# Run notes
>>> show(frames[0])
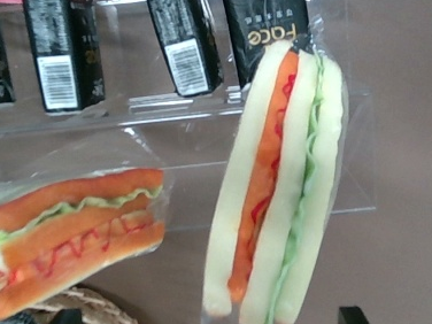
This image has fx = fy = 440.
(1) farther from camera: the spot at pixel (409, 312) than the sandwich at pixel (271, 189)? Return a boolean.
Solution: True
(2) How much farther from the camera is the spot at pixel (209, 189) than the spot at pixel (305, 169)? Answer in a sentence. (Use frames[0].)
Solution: Measured from the camera, the spot at pixel (209, 189) sits behind the spot at pixel (305, 169) by 225mm.
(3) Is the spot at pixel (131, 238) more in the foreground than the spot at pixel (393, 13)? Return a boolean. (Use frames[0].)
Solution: True
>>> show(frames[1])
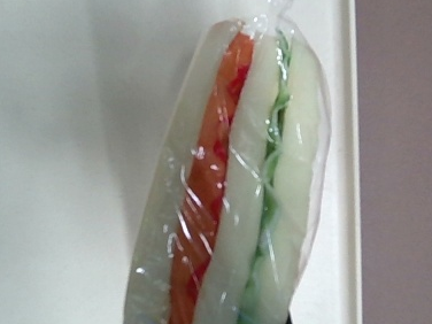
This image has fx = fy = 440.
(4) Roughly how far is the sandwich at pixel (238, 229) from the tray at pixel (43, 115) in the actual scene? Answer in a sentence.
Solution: Taking depth into account, the sandwich at pixel (238, 229) and the tray at pixel (43, 115) are 168mm apart.
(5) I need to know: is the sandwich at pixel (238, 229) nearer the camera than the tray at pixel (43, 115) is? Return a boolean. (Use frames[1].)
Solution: True
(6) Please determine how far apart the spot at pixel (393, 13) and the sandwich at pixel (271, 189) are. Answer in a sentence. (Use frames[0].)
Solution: The estimated distance from the sandwich at pixel (271, 189) to the spot at pixel (393, 13) is 268mm.
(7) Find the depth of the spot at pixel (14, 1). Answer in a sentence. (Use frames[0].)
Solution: The z-distance from the camera to the spot at pixel (14, 1) is 359mm.
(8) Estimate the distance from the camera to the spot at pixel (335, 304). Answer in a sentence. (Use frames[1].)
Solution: The distance from the camera to the spot at pixel (335, 304) is 272mm.
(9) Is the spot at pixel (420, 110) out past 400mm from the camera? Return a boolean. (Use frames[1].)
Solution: False
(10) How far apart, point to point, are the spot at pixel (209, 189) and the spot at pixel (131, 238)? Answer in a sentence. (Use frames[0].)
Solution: The spot at pixel (209, 189) and the spot at pixel (131, 238) sit about 193mm from each other.
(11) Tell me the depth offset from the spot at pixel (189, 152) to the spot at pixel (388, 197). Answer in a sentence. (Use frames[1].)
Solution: From the camera, the spot at pixel (388, 197) is more distant than the spot at pixel (189, 152) by 123mm.
